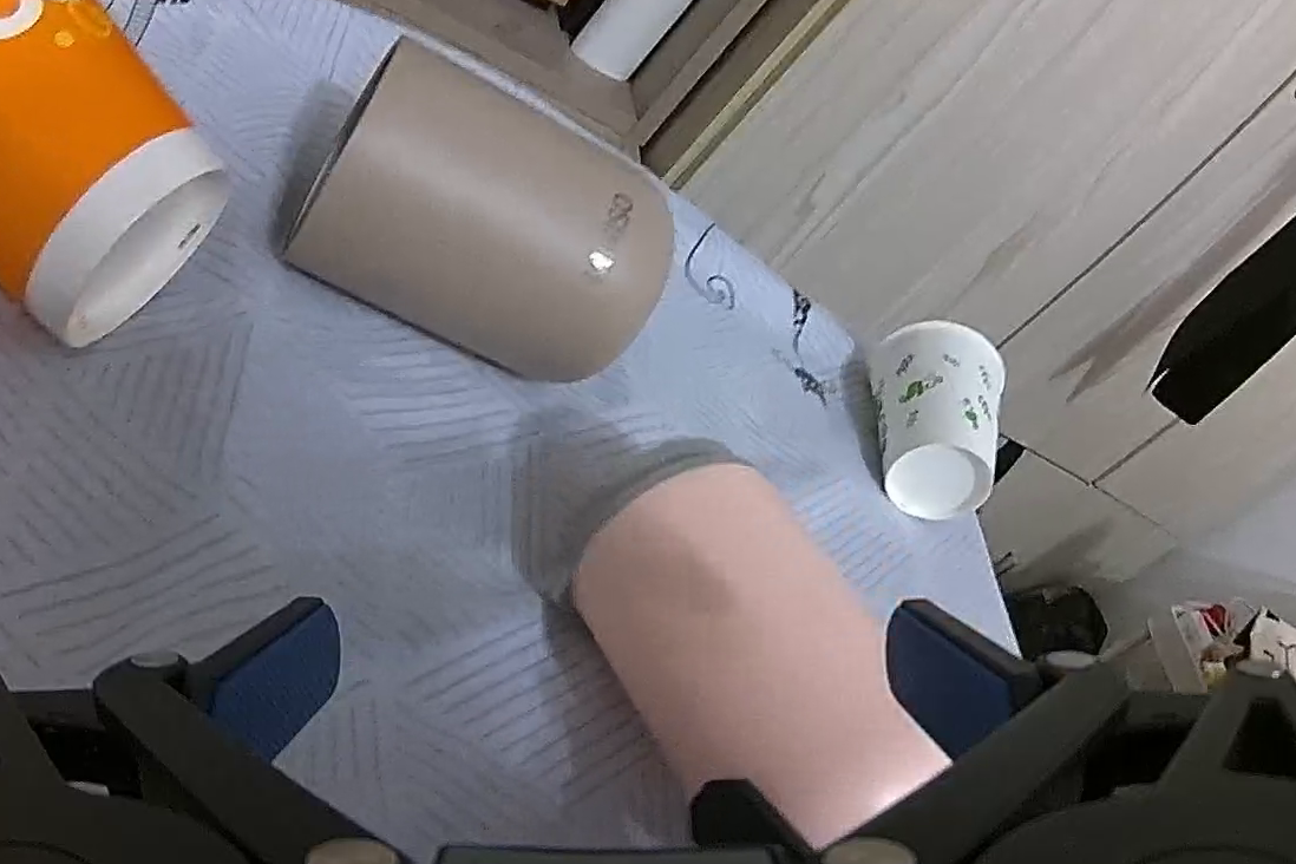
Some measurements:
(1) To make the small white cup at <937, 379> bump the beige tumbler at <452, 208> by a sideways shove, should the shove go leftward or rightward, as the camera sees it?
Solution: leftward
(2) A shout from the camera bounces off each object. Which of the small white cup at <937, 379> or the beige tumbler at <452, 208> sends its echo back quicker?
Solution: the beige tumbler
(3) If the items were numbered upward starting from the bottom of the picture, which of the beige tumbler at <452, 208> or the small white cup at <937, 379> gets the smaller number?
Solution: the small white cup
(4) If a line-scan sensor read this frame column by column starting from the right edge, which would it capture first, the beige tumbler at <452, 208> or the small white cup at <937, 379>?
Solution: the small white cup
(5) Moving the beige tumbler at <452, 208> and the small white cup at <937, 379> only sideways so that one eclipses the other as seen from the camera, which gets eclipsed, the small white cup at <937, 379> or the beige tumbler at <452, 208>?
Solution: the small white cup
